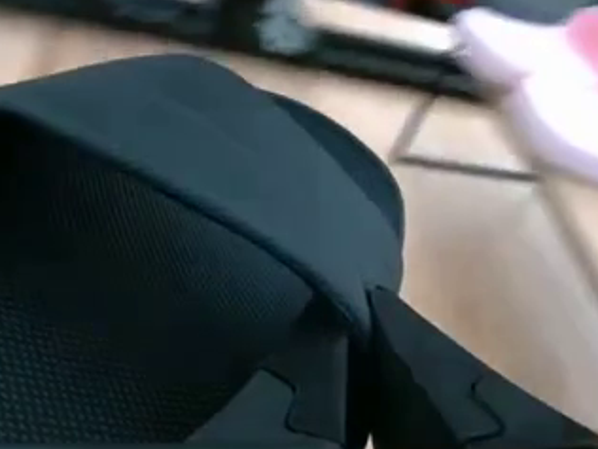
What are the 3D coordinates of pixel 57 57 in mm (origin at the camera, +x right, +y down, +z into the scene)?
(-226, -156, 563)

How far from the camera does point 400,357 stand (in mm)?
78

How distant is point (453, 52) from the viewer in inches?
31.88

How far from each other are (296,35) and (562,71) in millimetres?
306

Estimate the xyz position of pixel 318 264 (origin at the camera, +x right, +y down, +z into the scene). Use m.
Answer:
(0.003, 0.006, 0.100)

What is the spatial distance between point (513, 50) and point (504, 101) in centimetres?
5.0

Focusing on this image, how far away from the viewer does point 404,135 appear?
2.185ft

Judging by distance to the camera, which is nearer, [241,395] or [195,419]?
[241,395]

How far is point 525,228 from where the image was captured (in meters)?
0.63

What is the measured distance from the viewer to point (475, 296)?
0.54 meters

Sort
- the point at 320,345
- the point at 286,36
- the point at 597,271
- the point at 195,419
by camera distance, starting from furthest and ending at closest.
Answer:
the point at 286,36, the point at 597,271, the point at 195,419, the point at 320,345

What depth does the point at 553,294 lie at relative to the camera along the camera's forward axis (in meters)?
0.57

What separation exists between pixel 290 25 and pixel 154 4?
0.486 feet

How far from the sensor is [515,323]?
0.53m

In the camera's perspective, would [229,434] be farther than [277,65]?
No

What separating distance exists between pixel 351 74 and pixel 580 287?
336 millimetres

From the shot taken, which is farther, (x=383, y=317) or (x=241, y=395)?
(x=383, y=317)

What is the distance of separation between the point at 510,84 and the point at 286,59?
11.54 inches

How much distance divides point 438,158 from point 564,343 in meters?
0.23

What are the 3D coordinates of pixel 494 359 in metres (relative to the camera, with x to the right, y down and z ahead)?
(0.158, 0.109, 0.497)

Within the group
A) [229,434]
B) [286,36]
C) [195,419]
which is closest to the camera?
[229,434]

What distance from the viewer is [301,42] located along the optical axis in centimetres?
68.3

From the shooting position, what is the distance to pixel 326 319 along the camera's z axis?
0.297ft
